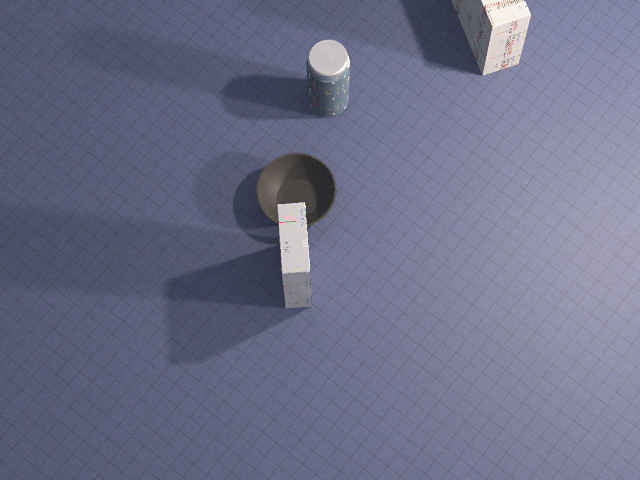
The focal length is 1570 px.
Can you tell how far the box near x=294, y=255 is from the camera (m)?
2.14 m
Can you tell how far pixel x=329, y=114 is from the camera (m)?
2.37 m
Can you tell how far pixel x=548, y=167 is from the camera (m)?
2.35 m
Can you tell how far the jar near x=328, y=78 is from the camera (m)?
2.25 m
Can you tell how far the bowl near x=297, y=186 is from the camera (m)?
2.35 m
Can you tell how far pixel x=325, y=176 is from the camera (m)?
2.33 m
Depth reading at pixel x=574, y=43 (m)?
2.42 m
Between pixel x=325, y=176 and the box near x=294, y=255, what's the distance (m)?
0.23 m
